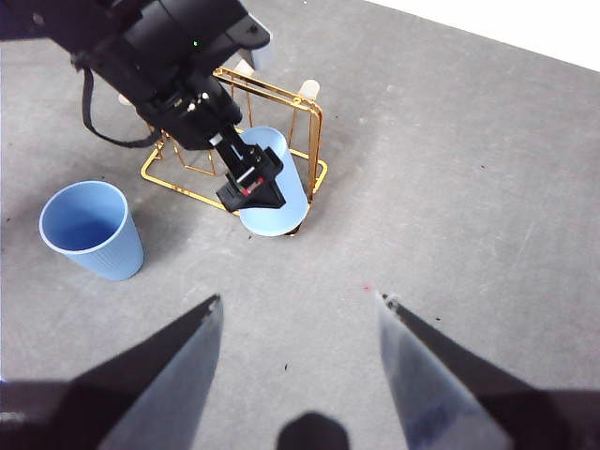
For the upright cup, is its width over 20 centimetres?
No.
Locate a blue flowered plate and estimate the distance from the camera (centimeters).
I can't tell, because I don't see any blue flowered plate.
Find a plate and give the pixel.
I can't see the plate here.
